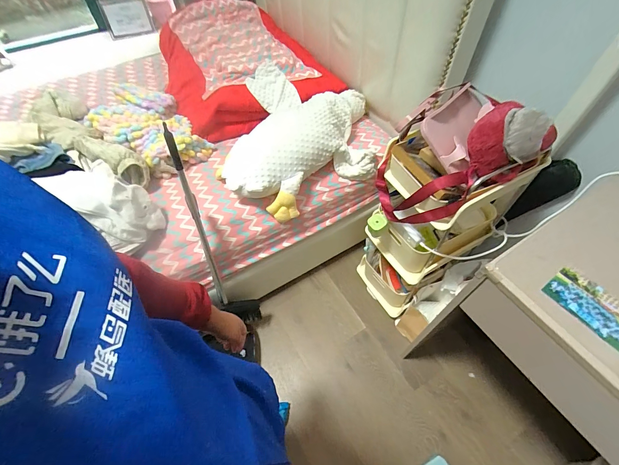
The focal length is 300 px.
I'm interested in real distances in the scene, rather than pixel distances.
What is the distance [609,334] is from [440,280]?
641 millimetres

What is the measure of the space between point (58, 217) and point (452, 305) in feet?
2.70

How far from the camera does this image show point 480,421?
1.13m

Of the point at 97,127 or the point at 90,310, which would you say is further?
the point at 97,127

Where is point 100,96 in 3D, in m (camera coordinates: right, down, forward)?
(-1.050, -0.683, 1.519)

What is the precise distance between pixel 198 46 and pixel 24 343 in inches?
72.14

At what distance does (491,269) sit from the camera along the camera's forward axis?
0.62 meters

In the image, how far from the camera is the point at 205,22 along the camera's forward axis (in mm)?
1509

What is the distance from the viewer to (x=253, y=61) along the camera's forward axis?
1.37m

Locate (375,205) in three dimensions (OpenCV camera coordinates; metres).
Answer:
(0.293, -0.122, 1.342)

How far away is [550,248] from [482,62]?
729mm

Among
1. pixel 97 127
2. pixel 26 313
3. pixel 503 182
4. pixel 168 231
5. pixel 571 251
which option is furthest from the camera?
pixel 97 127

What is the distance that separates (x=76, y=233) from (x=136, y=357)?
0.09m

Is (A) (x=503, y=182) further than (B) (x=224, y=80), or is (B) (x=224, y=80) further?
(B) (x=224, y=80)

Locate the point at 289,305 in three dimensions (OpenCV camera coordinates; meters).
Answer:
(-0.093, 0.340, 1.398)

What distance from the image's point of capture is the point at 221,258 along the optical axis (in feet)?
3.52

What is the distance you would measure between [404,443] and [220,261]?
92.5 cm

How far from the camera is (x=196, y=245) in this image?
3.359ft

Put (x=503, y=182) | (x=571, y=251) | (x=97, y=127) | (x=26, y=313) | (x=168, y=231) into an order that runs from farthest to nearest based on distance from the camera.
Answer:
(x=97, y=127) → (x=168, y=231) → (x=571, y=251) → (x=503, y=182) → (x=26, y=313)

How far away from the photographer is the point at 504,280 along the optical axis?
24.11 inches

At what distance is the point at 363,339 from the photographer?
1.31 metres

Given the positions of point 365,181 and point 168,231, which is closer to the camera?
point 168,231

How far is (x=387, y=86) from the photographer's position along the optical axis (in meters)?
1.40
